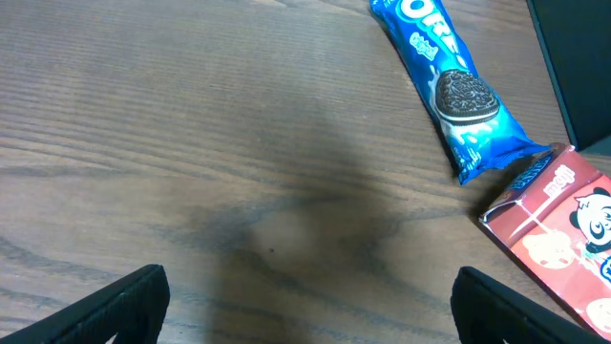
**Question:** Tell the distance of the fingers tips to the red snack box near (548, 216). In cm, please.
**Answer:** 16.0 centimeters

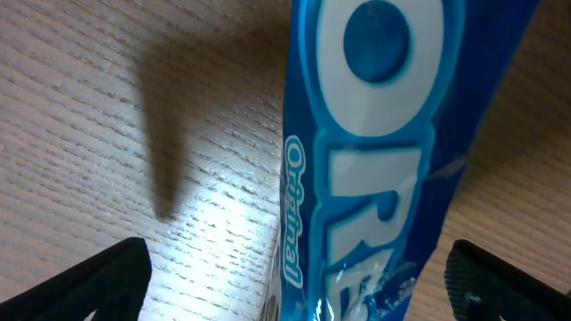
**Question:** Tell the distance of the fingers tips to the glossy blue packet. In cm, please.
**Answer:** 7.2 centimeters

